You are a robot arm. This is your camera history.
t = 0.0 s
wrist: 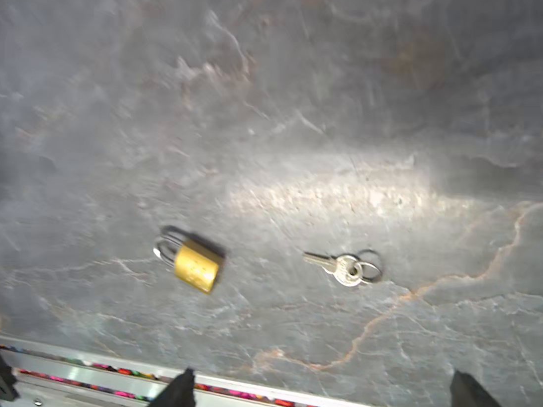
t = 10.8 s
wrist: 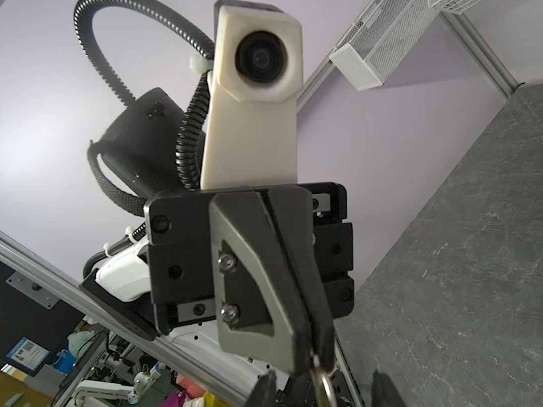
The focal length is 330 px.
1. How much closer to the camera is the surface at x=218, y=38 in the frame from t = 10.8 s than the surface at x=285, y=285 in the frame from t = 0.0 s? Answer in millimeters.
56 mm
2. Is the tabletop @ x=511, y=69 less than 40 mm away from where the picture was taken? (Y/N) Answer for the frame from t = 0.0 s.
N
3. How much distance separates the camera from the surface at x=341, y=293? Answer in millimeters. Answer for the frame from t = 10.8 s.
175 mm
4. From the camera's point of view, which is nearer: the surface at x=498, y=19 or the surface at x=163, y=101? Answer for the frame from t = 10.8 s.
the surface at x=163, y=101
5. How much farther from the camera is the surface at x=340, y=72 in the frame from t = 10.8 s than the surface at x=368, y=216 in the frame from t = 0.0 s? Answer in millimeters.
622 mm
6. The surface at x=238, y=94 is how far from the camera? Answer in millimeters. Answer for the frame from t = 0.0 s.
156 mm
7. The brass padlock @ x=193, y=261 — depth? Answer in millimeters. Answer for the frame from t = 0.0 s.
198 mm
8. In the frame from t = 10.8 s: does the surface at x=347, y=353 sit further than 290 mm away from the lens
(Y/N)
Y
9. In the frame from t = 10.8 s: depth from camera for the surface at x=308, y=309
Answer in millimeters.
100 mm
